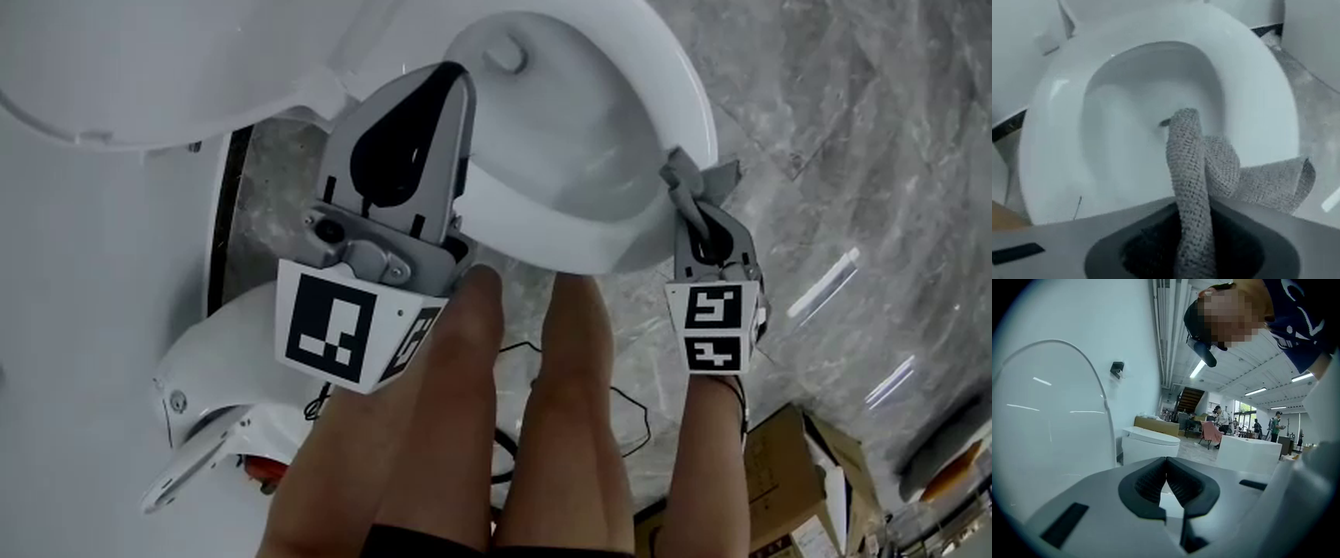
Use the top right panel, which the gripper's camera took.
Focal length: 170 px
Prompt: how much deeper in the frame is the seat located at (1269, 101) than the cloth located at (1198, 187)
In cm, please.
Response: 5.8 cm

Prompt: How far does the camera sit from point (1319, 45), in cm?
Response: 53.6 cm

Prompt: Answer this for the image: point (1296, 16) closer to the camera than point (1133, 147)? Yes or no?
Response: no

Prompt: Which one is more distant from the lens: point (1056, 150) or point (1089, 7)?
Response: point (1089, 7)

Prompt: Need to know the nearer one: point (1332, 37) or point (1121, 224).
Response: point (1121, 224)

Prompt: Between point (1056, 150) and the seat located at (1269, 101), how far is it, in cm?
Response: 24.8 cm

